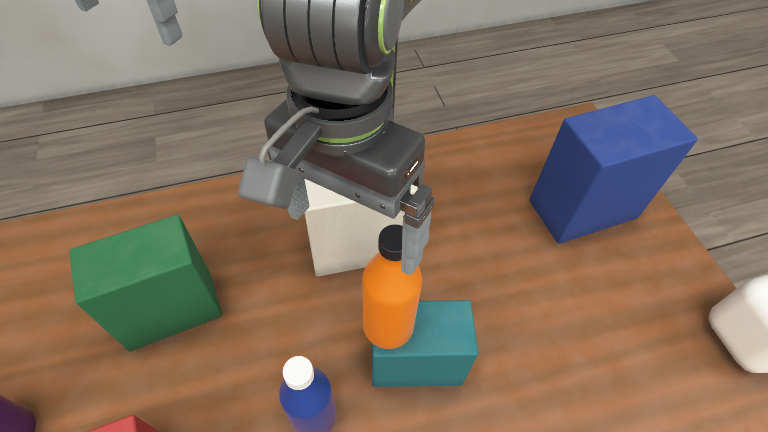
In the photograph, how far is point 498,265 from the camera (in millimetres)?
898

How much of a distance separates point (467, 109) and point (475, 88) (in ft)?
0.50

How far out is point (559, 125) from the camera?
1.11m

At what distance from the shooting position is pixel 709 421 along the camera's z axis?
752mm

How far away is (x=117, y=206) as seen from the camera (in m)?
0.95

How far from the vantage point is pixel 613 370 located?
0.79m

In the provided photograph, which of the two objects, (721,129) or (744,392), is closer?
(744,392)

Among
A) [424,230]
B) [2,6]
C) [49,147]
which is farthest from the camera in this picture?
[49,147]

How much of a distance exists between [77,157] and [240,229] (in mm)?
1504

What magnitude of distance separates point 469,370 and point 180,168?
1.66 metres

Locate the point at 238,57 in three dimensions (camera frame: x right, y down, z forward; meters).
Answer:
(-0.677, -0.738, 2.336)

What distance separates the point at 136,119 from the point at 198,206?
4.813ft

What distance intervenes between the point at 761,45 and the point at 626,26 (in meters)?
0.68

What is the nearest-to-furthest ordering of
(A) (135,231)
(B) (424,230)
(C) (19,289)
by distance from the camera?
1. (B) (424,230)
2. (A) (135,231)
3. (C) (19,289)

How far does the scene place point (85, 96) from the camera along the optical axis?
7.369 feet

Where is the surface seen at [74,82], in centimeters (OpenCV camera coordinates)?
(-135.6, -58.5, 219.9)

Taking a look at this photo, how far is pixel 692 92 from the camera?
7.767 ft

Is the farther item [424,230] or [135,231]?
[135,231]

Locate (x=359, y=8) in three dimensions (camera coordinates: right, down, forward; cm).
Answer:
(-1.2, -10.3, 25.0)

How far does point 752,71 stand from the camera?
246.9cm

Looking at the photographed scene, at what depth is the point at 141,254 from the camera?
0.69 metres

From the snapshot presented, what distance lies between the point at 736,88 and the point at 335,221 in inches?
97.59

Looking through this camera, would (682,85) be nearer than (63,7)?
No
